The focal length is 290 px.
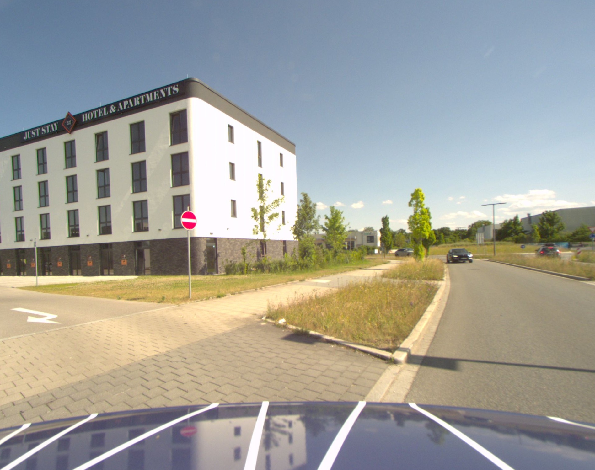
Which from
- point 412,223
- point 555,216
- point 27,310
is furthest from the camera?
point 555,216

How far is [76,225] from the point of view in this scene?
79.1ft

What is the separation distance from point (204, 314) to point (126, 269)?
1925cm

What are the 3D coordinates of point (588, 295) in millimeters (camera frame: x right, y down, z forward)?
(9216, 1998, 10213)

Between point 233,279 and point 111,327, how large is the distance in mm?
9903

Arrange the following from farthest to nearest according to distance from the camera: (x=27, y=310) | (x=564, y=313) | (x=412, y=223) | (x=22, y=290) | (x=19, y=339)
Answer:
(x=412, y=223) → (x=22, y=290) → (x=27, y=310) → (x=564, y=313) → (x=19, y=339)

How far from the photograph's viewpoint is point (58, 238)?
24.6 metres

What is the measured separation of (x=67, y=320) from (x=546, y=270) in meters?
22.7

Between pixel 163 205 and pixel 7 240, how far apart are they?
2102 centimetres

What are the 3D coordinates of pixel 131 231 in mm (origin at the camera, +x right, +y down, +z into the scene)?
(-13751, -292, 22114)

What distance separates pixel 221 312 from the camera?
713 centimetres

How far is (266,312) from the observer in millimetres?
7551

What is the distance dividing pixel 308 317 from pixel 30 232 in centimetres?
3325

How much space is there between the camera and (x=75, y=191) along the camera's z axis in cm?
2276

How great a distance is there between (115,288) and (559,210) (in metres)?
99.7

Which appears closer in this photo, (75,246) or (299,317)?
(299,317)

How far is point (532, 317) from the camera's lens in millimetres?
7272

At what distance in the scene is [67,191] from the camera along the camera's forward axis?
22950 millimetres

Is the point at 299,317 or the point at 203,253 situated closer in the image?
the point at 299,317

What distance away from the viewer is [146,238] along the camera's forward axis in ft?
71.2

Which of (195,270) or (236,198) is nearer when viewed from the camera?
(195,270)

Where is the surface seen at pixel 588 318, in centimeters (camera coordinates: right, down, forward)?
(639, 190, 702)

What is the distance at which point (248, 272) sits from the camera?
18.5m
